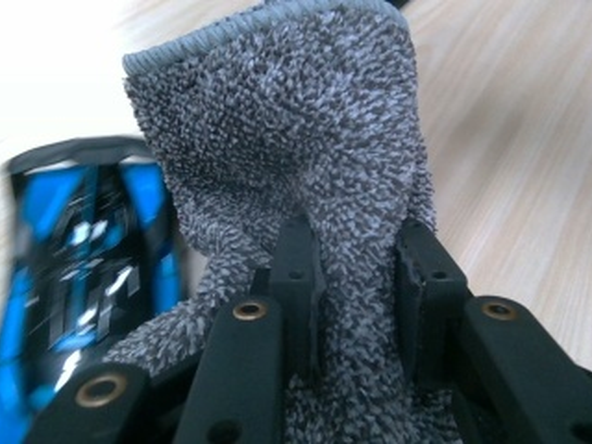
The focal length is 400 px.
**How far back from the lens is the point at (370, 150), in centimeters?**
roughly 8.0 centimeters

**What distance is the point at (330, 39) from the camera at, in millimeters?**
roughly 78 millimeters

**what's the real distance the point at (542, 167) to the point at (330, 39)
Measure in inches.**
roughly 8.7 inches

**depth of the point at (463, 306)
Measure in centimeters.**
roughly 6.8 centimeters

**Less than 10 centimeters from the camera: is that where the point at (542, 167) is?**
no

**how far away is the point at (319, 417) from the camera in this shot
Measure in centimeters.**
roughly 7.6 centimeters

